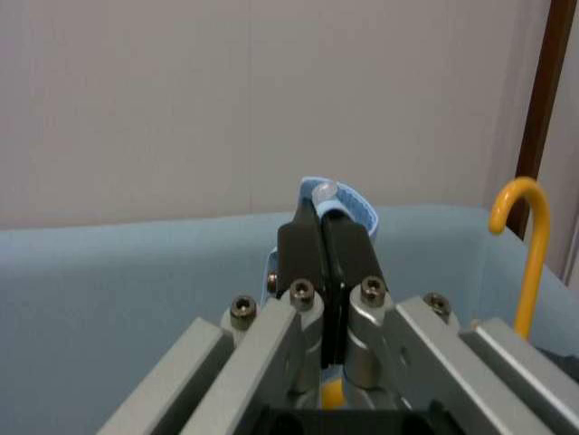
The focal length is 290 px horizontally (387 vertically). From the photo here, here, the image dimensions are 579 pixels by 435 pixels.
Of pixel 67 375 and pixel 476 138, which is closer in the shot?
pixel 67 375

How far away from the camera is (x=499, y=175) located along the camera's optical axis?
2.799 feet

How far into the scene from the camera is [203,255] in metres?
0.598

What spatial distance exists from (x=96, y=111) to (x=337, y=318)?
65.4 cm

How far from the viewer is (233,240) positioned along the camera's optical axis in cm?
61.4

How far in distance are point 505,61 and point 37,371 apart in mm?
1201

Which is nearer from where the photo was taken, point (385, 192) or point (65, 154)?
point (65, 154)

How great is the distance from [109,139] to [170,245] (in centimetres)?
21.2

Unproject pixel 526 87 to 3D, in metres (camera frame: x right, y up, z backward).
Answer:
(0.649, 0.269, -0.788)

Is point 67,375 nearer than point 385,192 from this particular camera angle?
Yes

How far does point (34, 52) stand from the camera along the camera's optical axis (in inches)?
21.06

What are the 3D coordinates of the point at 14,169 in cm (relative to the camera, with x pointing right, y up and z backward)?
(-53.6, 7.3, -57.1)

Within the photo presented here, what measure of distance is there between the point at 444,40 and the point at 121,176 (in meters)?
0.814

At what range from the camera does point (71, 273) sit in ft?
1.814

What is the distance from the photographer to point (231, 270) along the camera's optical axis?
611 mm

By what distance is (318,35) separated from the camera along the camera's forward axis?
66.1 cm

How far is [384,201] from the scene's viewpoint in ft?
2.632

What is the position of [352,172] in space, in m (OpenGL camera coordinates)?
(0.169, 0.091, -0.759)

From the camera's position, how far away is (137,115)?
606 mm

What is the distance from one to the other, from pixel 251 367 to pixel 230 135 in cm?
63.1

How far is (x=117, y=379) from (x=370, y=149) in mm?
702
